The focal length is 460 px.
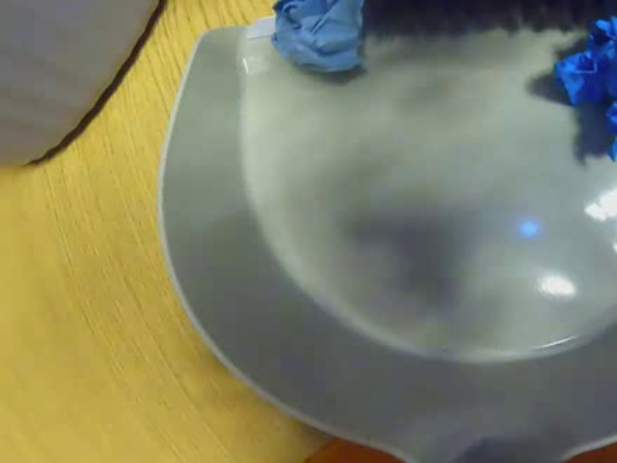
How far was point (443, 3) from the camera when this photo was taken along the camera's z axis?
0.148 metres

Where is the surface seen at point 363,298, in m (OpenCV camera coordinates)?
(0.019, 0.027, 0.160)

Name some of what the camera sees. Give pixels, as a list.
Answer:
- light blue paper ball (321, 21)
- white ribbed garbage bin (0, 34)
- yellow wooden worktop (18, 279)
- dustpan (484, 378)

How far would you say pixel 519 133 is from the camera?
0.468 feet

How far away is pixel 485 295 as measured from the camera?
0.144m

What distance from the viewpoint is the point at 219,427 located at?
203 millimetres

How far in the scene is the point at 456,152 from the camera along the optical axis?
0.151m

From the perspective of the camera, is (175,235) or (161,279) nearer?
(175,235)

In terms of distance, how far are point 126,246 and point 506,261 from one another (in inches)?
7.10

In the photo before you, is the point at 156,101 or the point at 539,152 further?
the point at 156,101

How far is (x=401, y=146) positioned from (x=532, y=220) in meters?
0.056

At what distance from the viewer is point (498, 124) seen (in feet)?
0.477

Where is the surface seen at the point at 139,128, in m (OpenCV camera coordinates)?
(-0.093, -0.058, 0.221)

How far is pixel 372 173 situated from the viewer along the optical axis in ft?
0.532

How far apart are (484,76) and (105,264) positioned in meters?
0.208

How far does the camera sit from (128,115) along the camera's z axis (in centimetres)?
22.6

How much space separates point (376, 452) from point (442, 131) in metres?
0.122
